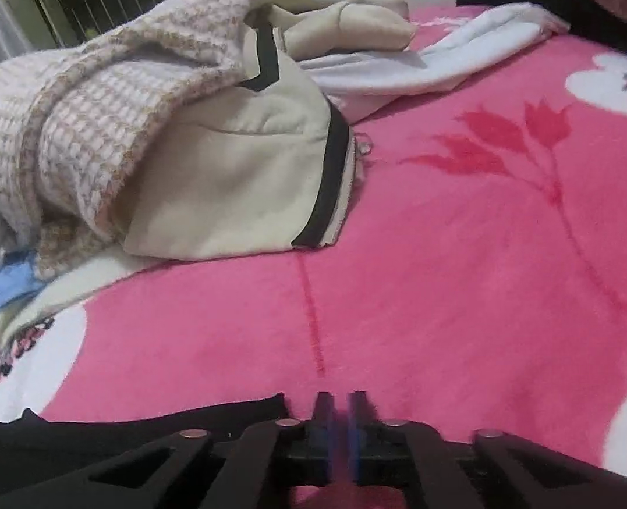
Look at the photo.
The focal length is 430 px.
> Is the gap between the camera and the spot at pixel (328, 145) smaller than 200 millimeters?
No
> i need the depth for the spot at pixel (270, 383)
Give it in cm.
18 centimeters
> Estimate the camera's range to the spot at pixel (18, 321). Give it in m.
0.29 meters
